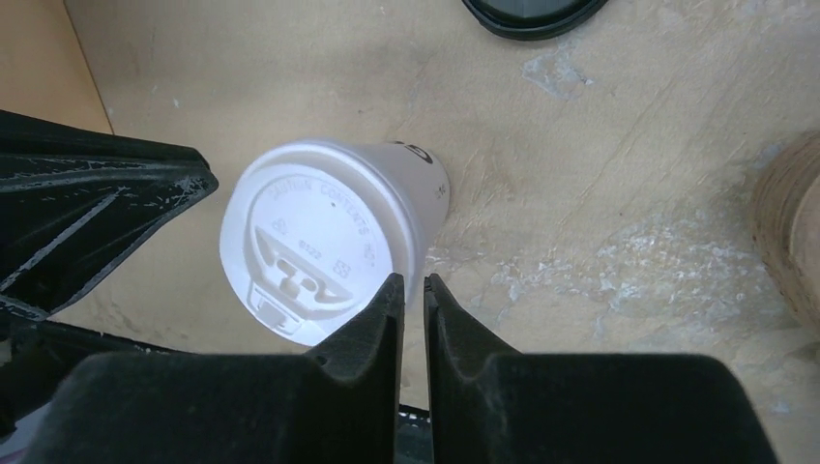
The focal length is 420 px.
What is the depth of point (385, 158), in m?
0.21
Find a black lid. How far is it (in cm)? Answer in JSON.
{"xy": [522, 19], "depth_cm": 20.2}
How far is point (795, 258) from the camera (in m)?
0.15
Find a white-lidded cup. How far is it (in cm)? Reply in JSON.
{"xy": [336, 212], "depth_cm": 15.7}
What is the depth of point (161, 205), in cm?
16.5
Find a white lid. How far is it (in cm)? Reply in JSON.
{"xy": [306, 256], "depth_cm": 16.8}
